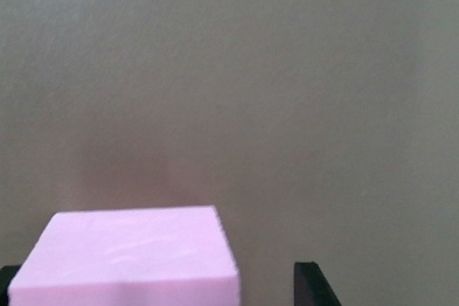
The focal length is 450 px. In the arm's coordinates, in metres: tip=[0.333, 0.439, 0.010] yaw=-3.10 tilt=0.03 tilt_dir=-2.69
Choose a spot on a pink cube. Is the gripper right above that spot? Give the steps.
Pink cube: pixel (124, 297)
Where the gripper would land: (160, 271)
Gap right in the image: about -0.007 m
Gap up in the image: about 0.015 m, ignoring height (the point only appears below the landing spot because of the viewpoint)
Image right, in the arm's axes = (cos(yaw), sin(yaw)) = (cos(-3.10), sin(-3.10)) = (-0.999, -0.042)
Image up, in the arm's axes = (-sin(yaw), cos(yaw)) = (0.042, -0.999)
Move = gap right * image right + gap up * image up = -0.007 * (-0.999, -0.042) + 0.015 * (0.042, -0.999) = (0.008, -0.015) m
Goal = tip + move = (0.333, 0.439) + (0.008, -0.015) = (0.341, 0.424) m
Length of the move = sqrt(0.008^2 + (-0.015)^2) = 0.017 m
Lined up (within 0.02 m)? 0.017 < 0.02, so yes
